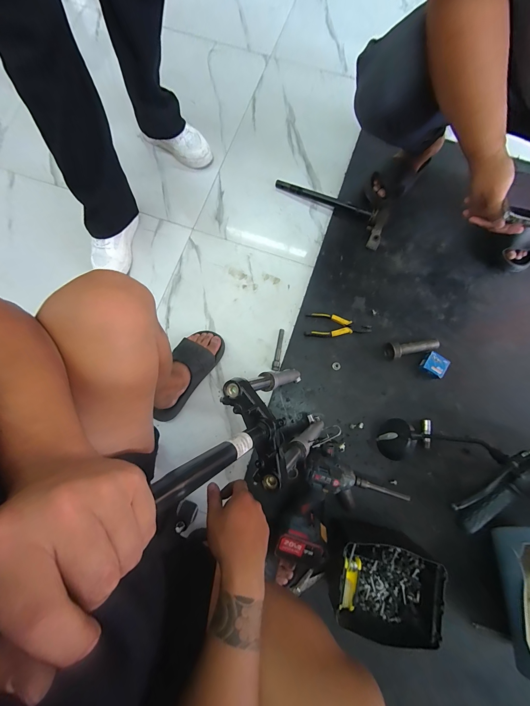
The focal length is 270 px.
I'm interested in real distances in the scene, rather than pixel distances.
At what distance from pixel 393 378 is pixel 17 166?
144.3cm

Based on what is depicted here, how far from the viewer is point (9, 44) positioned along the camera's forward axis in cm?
49.7

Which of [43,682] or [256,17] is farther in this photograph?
[256,17]

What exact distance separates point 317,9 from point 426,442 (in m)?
1.777

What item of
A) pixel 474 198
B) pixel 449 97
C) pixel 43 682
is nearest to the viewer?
pixel 43 682

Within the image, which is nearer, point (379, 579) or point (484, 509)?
point (484, 509)

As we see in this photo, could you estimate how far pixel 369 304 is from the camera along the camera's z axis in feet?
2.856

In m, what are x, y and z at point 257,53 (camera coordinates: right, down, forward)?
(-0.031, -1.203, 1.096)

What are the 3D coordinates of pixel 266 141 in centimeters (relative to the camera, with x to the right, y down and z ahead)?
(0.7, -77.5, 100.0)

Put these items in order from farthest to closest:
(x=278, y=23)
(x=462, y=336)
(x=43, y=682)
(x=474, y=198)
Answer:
(x=278, y=23) → (x=462, y=336) → (x=474, y=198) → (x=43, y=682)

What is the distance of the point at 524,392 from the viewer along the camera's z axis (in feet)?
2.557

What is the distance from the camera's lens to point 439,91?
0.469 m

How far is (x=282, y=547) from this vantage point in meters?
0.658

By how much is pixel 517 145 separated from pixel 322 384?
109.8cm

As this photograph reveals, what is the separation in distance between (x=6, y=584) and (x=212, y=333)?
0.710 m

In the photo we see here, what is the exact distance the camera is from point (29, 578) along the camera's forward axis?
0.132 m

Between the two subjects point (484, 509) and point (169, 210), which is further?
point (169, 210)

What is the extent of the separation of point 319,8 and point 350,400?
65.15 inches

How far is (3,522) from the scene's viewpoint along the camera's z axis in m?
0.142

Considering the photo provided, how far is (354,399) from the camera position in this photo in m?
0.813

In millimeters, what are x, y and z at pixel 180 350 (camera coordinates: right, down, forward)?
(-242, -9, 784)

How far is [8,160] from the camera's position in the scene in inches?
37.39

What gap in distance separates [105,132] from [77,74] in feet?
0.359
